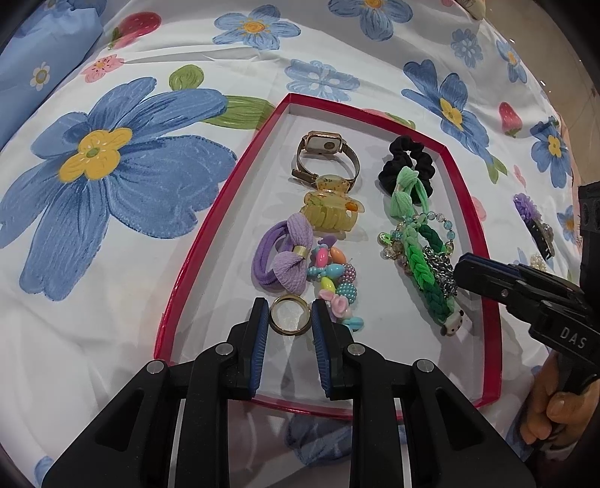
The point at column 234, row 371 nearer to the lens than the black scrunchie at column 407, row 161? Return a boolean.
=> true
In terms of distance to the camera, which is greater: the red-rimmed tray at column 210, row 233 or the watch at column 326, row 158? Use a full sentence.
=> From the camera's viewpoint, the farther of the red-rimmed tray at column 210, row 233 and the watch at column 326, row 158 is the watch.
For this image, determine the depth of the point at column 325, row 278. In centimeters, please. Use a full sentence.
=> From the viewpoint of this photo, the point at column 325, row 278 is 13.4 cm away.
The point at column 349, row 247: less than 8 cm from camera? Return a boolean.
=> false
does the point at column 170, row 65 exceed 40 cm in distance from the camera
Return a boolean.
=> false
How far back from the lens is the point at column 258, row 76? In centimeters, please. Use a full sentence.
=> The point at column 258, row 76 sits 25.1 cm from the camera.
